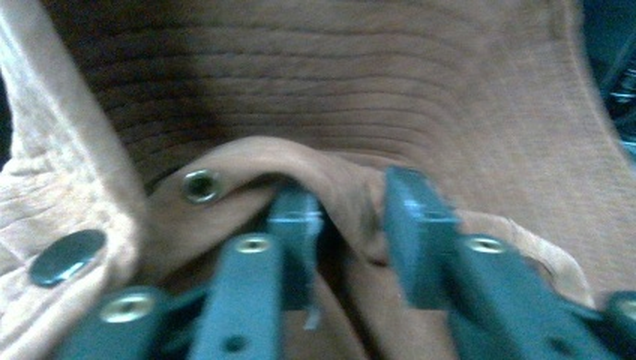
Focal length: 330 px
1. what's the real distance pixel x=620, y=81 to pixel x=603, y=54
15.5 cm
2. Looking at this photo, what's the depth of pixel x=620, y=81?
112.3 cm
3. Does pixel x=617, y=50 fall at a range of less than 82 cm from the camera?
no
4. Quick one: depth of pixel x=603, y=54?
105.1 cm
